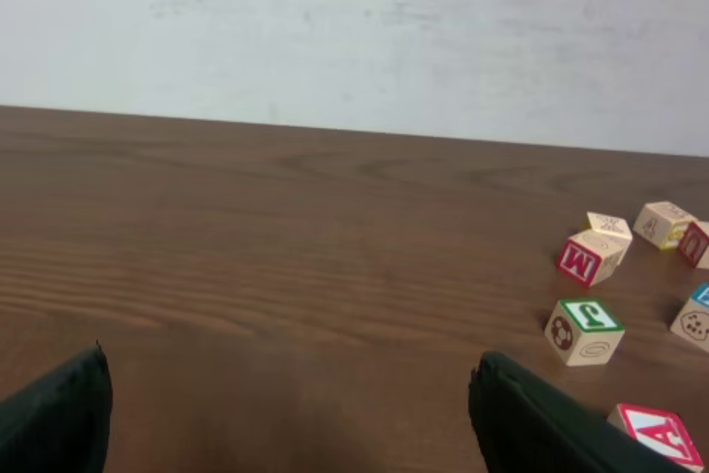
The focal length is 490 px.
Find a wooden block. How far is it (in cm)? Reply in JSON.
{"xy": [584, 330], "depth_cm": 29.4}
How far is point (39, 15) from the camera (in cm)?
56.3
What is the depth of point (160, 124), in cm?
59.9
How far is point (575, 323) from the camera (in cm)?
30.0
